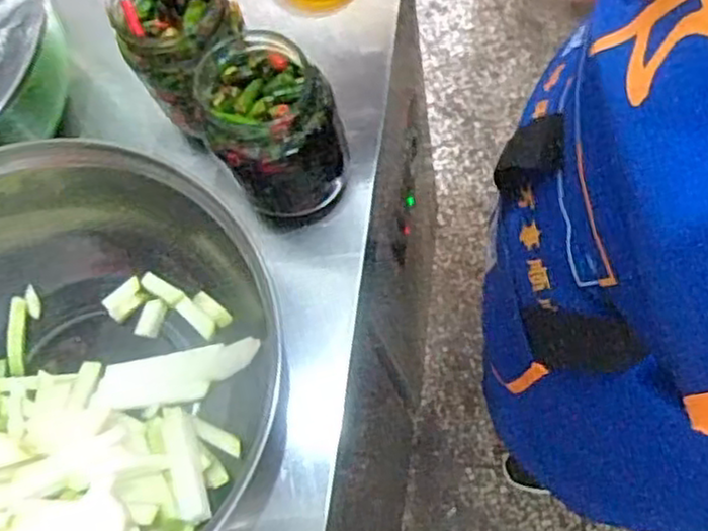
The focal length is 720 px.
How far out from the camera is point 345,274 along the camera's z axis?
1.703 feet

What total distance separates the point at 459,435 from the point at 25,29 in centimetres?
94.8

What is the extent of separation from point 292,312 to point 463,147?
0.99 metres

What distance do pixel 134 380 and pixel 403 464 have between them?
0.83 metres

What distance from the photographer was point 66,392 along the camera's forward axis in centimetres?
46.4

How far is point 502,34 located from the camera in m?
1.51

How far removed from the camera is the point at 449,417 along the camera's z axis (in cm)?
124.2

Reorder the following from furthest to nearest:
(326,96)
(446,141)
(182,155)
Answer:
1. (446,141)
2. (182,155)
3. (326,96)

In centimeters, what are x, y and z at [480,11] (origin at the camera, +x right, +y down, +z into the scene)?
(27.7, -54.4, 153.9)

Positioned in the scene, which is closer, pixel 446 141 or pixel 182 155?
pixel 182 155

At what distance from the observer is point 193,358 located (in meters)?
0.48

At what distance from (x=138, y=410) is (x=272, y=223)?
0.15 meters

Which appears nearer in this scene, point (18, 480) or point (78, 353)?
point (18, 480)

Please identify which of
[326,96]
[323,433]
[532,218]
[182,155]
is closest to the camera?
[532,218]

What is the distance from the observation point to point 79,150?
1.511 ft

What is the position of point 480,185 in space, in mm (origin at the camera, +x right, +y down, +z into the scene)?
(252, -157, 1392)

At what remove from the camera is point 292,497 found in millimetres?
481

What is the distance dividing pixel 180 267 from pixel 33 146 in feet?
0.36

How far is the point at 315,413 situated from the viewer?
1.638 ft

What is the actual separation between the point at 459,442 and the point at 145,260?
852 millimetres

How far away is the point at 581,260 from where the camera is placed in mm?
357

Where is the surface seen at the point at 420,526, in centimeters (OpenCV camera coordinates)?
(11.4, 43.5, 118.5)

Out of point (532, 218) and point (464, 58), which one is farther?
point (464, 58)
